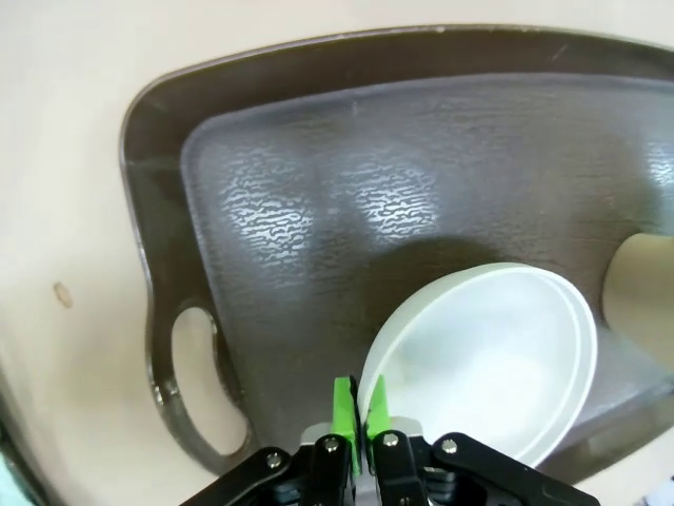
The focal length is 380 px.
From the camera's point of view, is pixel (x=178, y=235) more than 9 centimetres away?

yes

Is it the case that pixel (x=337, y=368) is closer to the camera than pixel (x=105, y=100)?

no

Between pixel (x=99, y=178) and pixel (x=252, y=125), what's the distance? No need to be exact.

Best guess: 7 centimetres.

